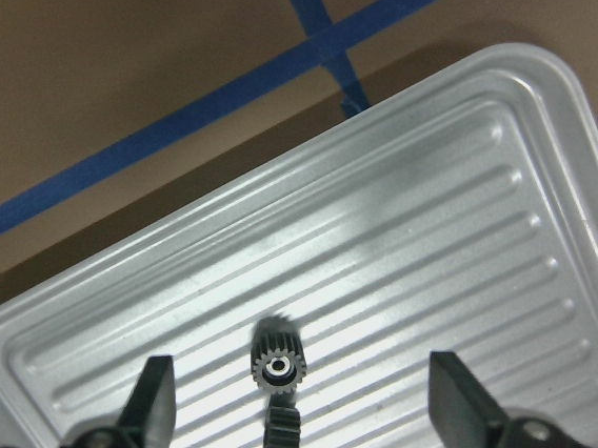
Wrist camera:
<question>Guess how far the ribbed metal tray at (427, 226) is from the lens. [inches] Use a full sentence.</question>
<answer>The range from the camera to the ribbed metal tray at (427, 226) is 7.5 in.</answer>
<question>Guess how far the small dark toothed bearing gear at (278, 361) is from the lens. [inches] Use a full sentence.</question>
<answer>The range from the camera to the small dark toothed bearing gear at (278, 361) is 7.6 in.</answer>
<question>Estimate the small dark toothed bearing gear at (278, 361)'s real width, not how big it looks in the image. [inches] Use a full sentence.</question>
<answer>The small dark toothed bearing gear at (278, 361) measures 0.8 in across.</answer>
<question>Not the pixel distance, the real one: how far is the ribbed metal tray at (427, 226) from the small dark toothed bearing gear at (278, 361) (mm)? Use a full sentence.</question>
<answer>The 3D distance between the ribbed metal tray at (427, 226) and the small dark toothed bearing gear at (278, 361) comes to 79 mm.</answer>
